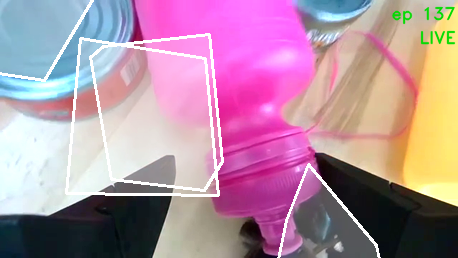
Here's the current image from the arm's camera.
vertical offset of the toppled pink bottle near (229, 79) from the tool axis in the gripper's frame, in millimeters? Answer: 42 up
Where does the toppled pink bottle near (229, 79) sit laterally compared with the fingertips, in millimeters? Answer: 10 left
